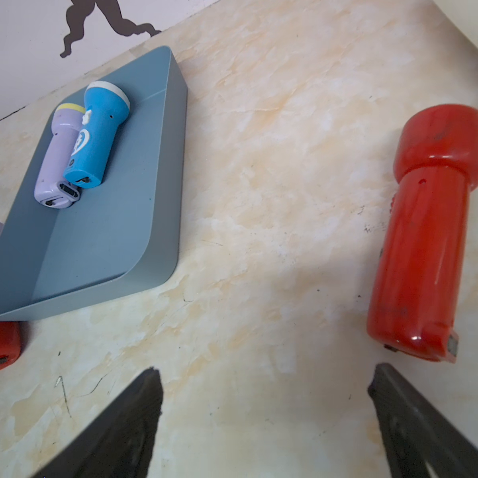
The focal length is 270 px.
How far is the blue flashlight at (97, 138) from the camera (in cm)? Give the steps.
Actual span ≈ 11.9 cm
Edge pixels: (84, 187), (112, 83)
Span in the image = √((112 − 84)² + (187 − 83)²) = 108 px
Distance = focal length × actual span ÷ span in the image = 270 × 11.9 ÷ 108 = 29.8 cm
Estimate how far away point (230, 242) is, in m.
0.22
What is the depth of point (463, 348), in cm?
13.7
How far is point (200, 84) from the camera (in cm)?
32.8
